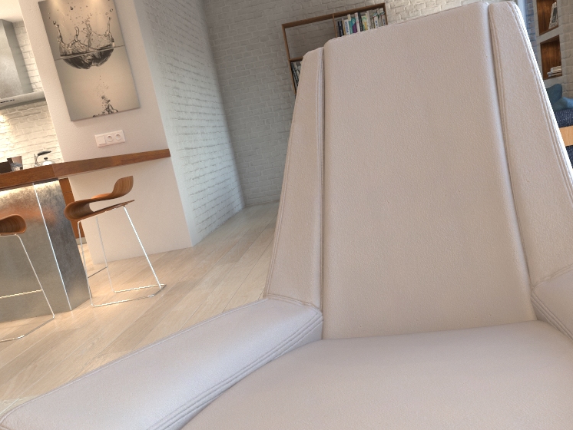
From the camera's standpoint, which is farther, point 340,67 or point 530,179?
point 340,67

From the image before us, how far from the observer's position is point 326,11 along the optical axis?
30.6 feet

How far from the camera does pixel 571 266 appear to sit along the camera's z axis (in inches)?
45.9

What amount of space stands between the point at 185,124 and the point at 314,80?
5.83 meters

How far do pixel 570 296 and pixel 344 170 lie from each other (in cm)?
52

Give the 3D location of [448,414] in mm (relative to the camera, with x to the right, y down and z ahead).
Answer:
(212, 258, 837)

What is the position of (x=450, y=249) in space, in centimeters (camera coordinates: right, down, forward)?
(32, 7, 129)

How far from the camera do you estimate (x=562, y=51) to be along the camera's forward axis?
654 centimetres

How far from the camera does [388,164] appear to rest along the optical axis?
137 centimetres

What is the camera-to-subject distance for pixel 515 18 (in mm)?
1335

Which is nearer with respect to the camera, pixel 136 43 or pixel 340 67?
pixel 340 67

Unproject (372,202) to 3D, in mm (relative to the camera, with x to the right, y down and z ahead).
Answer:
(175, -24, 1368)

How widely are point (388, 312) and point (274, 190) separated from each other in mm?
8381

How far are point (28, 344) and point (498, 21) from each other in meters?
3.18

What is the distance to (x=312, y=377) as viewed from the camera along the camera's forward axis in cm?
110

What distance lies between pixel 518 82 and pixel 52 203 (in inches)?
149

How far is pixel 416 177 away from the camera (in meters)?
1.34

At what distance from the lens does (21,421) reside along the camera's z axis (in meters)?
0.91

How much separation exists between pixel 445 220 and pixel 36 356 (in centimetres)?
271

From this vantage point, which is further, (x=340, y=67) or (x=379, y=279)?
(x=340, y=67)

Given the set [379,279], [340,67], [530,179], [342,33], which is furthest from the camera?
[342,33]

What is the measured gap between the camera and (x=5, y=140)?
9.33 meters

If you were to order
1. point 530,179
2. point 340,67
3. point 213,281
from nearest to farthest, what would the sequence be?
point 530,179, point 340,67, point 213,281
